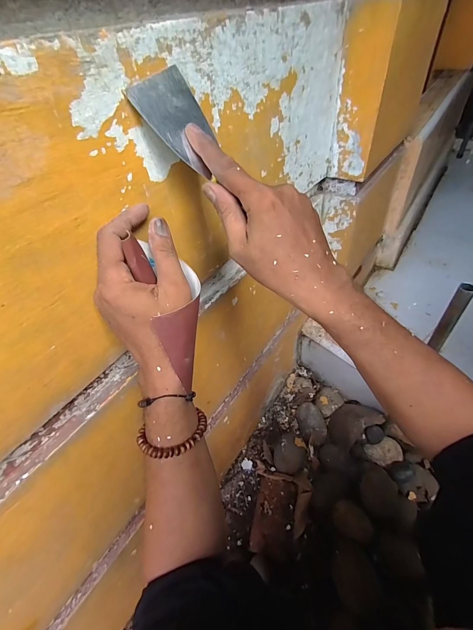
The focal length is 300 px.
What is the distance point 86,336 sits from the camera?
0.292m

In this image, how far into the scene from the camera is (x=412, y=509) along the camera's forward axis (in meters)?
0.697

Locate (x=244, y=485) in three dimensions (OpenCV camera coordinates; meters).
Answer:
(0.020, 0.447, 0.787)

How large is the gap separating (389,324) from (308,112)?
0.387 metres

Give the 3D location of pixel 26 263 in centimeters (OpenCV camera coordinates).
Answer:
(-15.6, -3.8, 22.3)

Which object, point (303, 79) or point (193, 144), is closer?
point (193, 144)

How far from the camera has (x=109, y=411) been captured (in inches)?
13.93

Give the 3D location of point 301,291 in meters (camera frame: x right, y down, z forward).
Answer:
(0.057, -0.020, 0.263)

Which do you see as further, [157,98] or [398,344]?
[398,344]

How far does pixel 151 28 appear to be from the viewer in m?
0.236

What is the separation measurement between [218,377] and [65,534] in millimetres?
301

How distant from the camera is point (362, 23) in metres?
0.455

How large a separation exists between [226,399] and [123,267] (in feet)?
1.515

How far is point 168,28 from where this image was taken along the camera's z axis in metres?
0.247

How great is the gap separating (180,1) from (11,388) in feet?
1.188

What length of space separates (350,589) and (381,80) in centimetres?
92.9

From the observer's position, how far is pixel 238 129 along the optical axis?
362 mm

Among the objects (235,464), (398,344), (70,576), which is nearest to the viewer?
(398,344)

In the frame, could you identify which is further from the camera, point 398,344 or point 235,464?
point 235,464

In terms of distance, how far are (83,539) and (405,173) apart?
1.064 m

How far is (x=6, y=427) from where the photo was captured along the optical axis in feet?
0.851

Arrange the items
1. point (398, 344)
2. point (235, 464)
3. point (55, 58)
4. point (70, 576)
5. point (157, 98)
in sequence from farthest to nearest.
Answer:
point (235, 464) → point (70, 576) → point (398, 344) → point (157, 98) → point (55, 58)

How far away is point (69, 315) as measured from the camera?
27.0 centimetres
